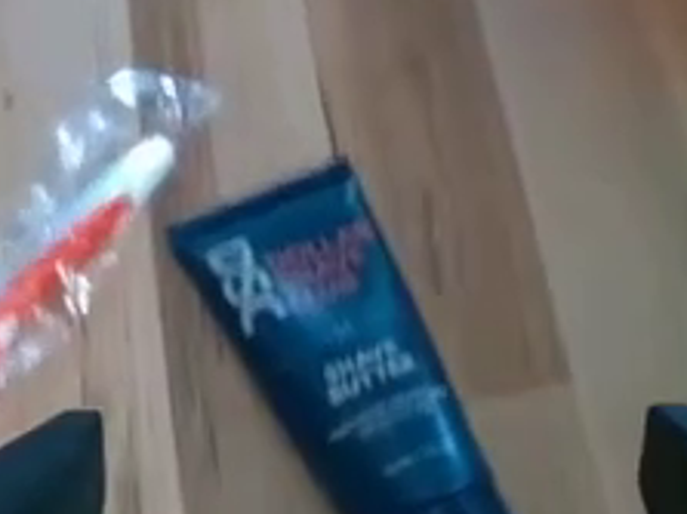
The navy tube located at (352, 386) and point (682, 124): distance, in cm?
11.3 cm
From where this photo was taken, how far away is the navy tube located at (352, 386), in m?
0.196 m
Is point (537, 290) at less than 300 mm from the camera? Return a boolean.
true
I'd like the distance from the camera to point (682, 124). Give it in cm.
25.0 cm
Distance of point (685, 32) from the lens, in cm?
26.1 cm
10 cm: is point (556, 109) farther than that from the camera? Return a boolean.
true
